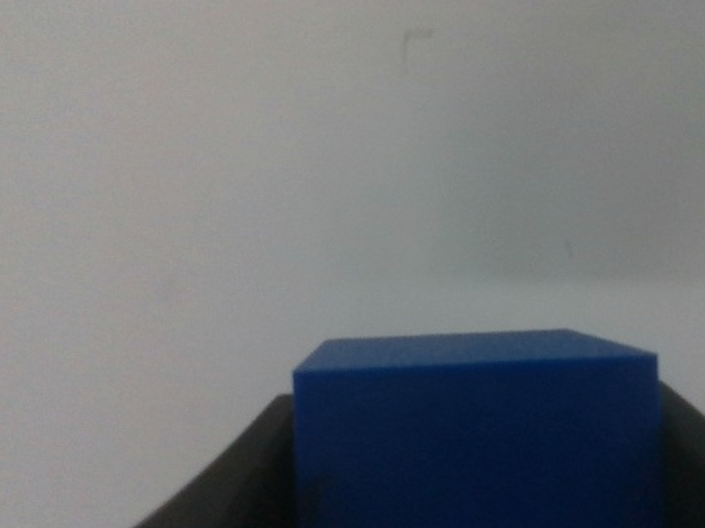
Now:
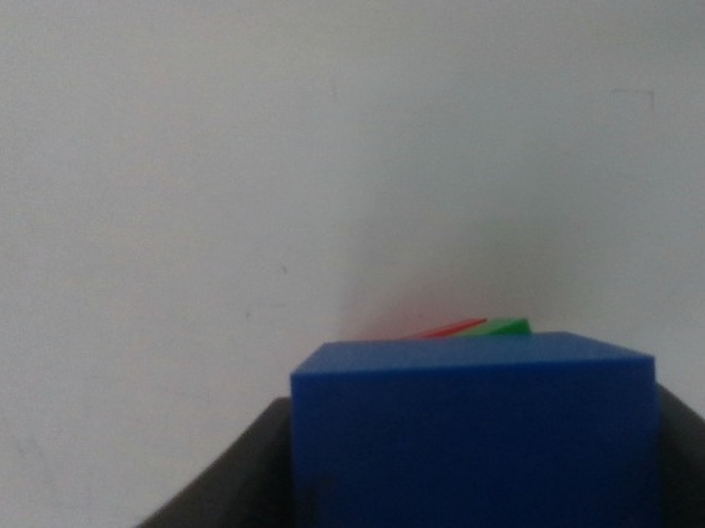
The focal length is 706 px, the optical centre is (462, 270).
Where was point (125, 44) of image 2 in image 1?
[629, 309]
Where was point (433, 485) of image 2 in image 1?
moved
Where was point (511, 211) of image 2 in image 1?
out of view
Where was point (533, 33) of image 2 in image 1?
out of view
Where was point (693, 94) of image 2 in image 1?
out of view
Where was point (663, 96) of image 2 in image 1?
out of view
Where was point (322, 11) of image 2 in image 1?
out of view
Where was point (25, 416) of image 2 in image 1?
out of view
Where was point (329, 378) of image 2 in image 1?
on the gripper
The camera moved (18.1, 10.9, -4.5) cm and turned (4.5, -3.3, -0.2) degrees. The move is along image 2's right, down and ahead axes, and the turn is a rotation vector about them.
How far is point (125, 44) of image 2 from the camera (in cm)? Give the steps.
In image 1: (629, 309)
Lens distortion: small
With the camera's turn undone = (629, 309) rotated by (-4.5, 3.3, 0.2) degrees = (674, 367)
Parallax in x = 674 - 125 = 549 px
Pixels from centre = 674 - 462 = 212 px
Depth = (focal length * move right - pixels from centre * move ahead) / parallax = (706 * 18.1 - 212 * (-4.5)) / 549 = (12778.6 - (-954)) / 549 = 13732.6 / 549 = 25.0 cm
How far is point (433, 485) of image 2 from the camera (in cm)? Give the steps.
In image 1: it moved, so can't triangulate
Depth by eye: about 10.1 cm
